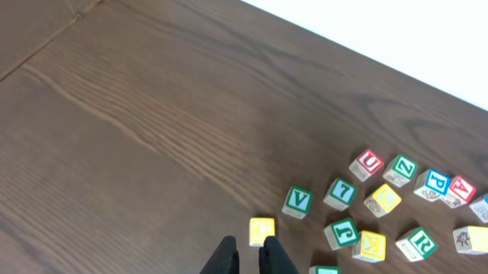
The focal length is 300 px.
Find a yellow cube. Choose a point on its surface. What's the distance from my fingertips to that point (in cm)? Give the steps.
Where the fingertips would meet: at (243, 253), depth ≈ 9.5 cm
Yellow cube: at (261, 224), depth ≈ 37.2 cm
Ahead = object depth − fingertip depth = 37.2 − 9.5 = 27.7 cm
Right of the fingertips ≈ 2.0 cm
Down from the fingertips ≈ 6.2 cm
Total distance = √(ahead² + right² + down²) = √(27.7² + 2.0² + 6.2²) = 28.5 cm
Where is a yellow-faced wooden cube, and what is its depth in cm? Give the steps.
Location: (383, 200)
Edge pixels: (371, 211), (393, 191)
Size in the image = √((393 − 371)² + (211 − 191)²) = 30 px
Actual size ≈ 4.0 cm
Distance = focal length × actual size ÷ size in the image = 300 × 4.0 ÷ 30 = 40.0 cm
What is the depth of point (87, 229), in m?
0.389
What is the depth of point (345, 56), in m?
0.543
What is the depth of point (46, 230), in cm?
38.6
